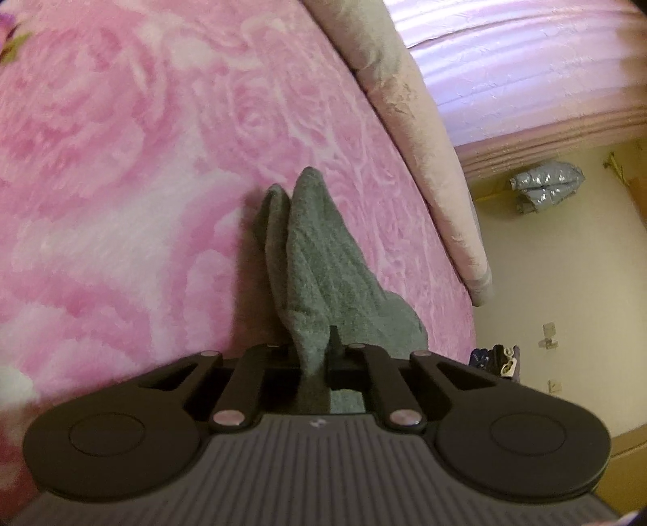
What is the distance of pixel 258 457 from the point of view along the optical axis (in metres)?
0.047

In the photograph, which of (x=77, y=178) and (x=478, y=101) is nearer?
(x=77, y=178)

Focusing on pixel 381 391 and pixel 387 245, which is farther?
pixel 387 245

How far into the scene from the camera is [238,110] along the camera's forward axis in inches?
6.54

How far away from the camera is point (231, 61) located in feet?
0.559

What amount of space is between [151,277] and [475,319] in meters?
2.221

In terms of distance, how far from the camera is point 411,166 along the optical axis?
610mm

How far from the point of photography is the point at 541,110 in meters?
1.400

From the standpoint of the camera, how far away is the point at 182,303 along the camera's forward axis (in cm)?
10.6

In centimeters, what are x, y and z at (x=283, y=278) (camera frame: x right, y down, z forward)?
(-1.5, 0.9, 13.6)

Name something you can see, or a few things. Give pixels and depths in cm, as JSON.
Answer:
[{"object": "beige folded cover", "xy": [428, 154], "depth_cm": 59.3}, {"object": "grey-green knitted garment", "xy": [319, 259], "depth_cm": 15.1}, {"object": "pink rose-patterned blanket", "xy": [121, 162], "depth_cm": 9.3}, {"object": "grey bag", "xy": [546, 186], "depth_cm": 168.0}]

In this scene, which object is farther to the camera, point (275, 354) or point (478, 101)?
point (478, 101)

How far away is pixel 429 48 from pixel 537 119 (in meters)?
0.898

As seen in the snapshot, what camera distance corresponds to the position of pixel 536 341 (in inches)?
62.43

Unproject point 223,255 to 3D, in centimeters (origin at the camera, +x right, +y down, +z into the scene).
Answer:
(-4.3, -0.1, 13.1)

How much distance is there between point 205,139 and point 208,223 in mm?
46

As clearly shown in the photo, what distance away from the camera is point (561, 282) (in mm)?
1613

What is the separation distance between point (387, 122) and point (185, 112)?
48.2 cm
